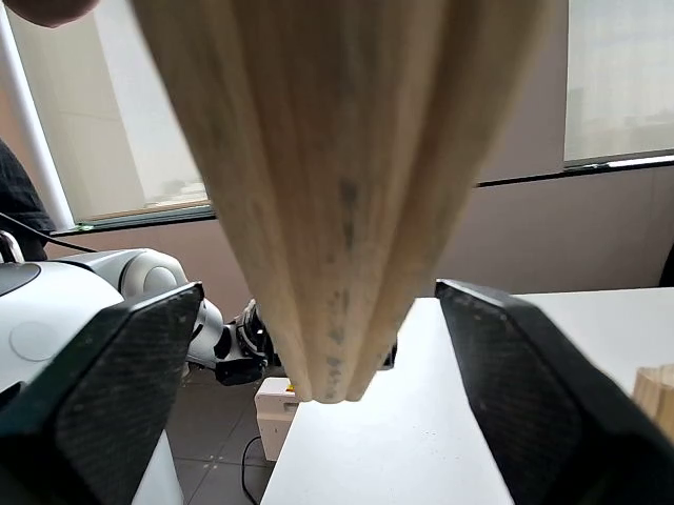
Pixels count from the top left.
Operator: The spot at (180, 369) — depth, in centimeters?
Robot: Roughly 9.1 cm
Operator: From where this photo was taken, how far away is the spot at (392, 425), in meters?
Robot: Roughly 0.445 m
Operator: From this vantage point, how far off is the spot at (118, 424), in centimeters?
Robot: Roughly 6.4 cm
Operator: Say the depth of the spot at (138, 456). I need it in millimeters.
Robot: Roughly 71 mm
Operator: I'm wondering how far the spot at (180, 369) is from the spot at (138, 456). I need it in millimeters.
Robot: Roughly 24 mm
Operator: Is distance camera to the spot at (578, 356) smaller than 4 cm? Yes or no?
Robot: No
